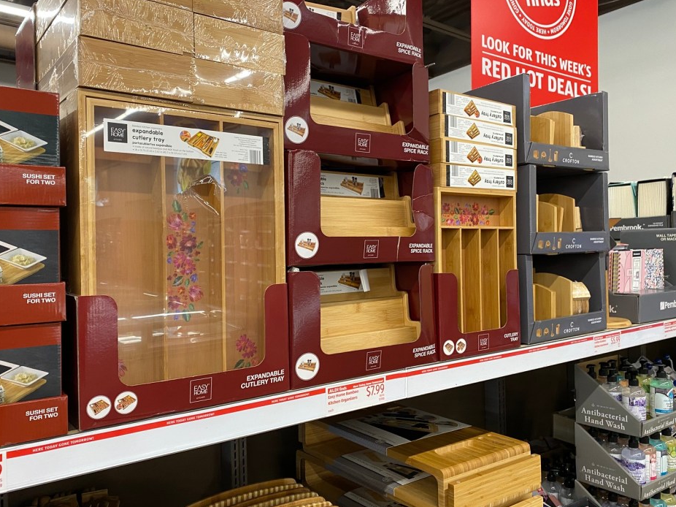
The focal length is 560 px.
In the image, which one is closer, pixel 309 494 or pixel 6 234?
pixel 6 234

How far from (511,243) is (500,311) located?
8.0 inches

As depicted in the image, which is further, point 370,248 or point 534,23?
point 534,23

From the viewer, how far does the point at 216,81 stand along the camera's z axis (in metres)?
1.05

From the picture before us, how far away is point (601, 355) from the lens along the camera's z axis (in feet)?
9.37

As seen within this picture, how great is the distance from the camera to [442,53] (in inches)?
265

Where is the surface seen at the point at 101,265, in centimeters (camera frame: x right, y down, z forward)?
(-41, 2, 98)

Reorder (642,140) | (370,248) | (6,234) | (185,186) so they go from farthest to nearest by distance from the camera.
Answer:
(642,140), (370,248), (185,186), (6,234)

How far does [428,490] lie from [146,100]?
1.16 m

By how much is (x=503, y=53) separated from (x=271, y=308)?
62.9 inches

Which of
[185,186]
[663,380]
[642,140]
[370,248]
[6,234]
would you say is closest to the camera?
[6,234]

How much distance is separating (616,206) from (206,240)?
11.0ft

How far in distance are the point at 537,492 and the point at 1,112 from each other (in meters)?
1.99

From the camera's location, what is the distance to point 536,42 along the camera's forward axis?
2296mm

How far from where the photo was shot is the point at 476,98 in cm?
155

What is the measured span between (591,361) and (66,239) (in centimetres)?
220

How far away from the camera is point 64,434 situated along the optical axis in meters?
0.89

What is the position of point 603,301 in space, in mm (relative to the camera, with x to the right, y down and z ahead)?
(907, 163, 1898)

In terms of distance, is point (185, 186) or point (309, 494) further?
point (309, 494)

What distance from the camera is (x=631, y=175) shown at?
16.3ft

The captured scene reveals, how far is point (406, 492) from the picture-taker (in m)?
1.45

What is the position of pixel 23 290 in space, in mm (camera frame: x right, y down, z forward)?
(-482, 57, 858)

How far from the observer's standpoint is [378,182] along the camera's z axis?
5.01 ft
